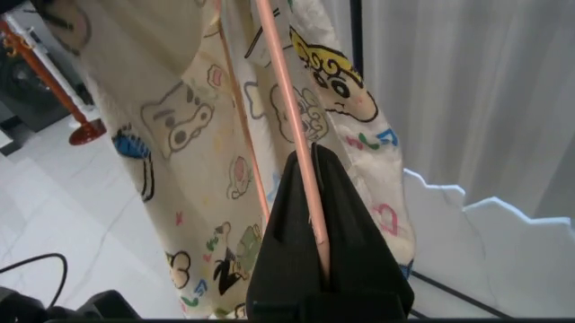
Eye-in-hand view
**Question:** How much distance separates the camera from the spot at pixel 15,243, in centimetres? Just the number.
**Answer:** 186.5

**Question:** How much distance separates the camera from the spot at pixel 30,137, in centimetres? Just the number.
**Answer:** 295.2

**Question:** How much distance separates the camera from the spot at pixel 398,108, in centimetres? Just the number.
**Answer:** 130.2

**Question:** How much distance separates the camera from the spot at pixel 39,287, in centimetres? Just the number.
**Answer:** 154.9

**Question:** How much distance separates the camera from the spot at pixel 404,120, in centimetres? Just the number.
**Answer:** 133.2

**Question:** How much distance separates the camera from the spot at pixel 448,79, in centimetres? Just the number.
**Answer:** 108.1

